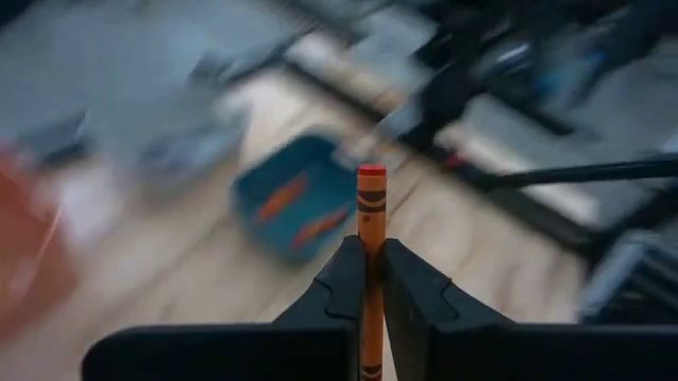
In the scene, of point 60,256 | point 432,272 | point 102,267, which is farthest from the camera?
point 102,267

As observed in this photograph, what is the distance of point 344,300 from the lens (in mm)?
66

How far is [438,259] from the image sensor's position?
52.5cm

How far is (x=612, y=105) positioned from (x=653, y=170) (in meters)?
0.54

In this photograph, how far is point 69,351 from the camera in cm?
34.4

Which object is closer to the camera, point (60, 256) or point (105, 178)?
point (60, 256)

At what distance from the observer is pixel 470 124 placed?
769 mm

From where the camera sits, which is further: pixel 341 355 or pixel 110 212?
pixel 110 212

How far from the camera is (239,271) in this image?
1.439ft

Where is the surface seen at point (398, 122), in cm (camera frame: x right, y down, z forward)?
(11.5, -14.4, 69.3)

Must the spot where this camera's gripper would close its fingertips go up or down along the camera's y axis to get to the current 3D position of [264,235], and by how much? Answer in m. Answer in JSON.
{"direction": "down", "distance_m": 0.034}

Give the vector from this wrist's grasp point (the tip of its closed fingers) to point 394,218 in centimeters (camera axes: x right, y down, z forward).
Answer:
(7.5, 2.1, 44.6)

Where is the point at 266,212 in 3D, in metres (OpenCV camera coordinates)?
(-0.109, 0.027, 0.496)

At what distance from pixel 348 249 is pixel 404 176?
544 millimetres

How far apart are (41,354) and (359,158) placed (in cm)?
44.3

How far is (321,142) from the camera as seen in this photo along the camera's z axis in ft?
1.81

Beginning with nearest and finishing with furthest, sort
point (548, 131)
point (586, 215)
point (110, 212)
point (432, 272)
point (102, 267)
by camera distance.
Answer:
point (432, 272) → point (102, 267) → point (110, 212) → point (586, 215) → point (548, 131)

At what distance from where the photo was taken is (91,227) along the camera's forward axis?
1.413ft

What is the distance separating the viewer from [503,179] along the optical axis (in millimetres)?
612

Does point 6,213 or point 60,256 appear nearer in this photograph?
point 60,256

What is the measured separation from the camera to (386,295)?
8.9cm

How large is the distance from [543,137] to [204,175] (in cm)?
75.5

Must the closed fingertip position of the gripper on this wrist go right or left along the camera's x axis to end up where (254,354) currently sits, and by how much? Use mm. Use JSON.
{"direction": "left", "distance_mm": 19}

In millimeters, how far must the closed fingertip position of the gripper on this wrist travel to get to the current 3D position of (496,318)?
53

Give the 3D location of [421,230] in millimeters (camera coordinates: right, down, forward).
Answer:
(128, 59, 554)

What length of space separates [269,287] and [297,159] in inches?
8.05

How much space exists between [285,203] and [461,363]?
47.8 cm
